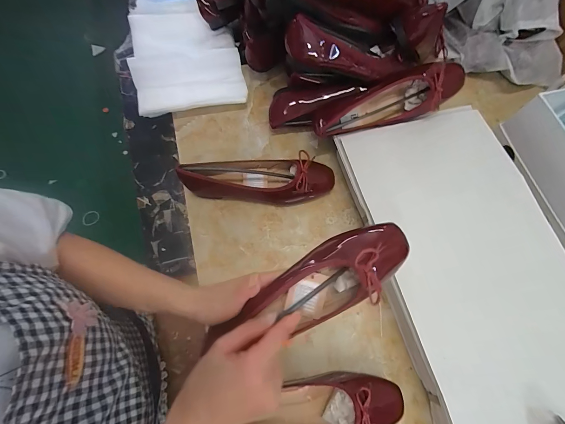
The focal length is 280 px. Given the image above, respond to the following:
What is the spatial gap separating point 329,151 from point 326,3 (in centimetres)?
22.6

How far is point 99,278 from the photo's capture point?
334 mm

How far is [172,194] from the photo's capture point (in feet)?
1.68

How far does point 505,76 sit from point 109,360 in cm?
82.4

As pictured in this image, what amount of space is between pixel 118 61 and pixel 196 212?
0.41 meters

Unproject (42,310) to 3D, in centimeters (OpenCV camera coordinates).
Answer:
(-18.8, 7.7, 22.2)

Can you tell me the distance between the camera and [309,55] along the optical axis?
48.5 centimetres

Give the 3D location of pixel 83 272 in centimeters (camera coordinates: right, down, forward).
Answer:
(-23.8, 7.2, 33.7)

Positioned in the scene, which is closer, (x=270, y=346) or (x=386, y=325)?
(x=270, y=346)

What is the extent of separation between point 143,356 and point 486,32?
2.799 feet

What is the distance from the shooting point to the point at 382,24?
1.501 ft

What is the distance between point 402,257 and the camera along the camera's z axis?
12.32 inches

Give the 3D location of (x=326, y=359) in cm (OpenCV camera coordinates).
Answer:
(6.4, 21.7, 41.4)

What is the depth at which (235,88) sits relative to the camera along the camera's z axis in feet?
1.78

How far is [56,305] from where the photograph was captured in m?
0.24

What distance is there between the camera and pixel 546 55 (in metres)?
0.57

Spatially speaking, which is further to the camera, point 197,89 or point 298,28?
point 197,89

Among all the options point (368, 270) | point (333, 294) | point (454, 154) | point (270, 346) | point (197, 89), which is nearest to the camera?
point (270, 346)

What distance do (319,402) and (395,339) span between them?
145 millimetres

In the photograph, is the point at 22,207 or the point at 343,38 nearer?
the point at 22,207

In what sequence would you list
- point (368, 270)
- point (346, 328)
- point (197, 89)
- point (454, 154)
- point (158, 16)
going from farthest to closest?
1. point (158, 16)
2. point (197, 89)
3. point (454, 154)
4. point (346, 328)
5. point (368, 270)

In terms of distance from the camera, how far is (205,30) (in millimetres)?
644

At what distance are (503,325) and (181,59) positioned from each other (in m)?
0.70
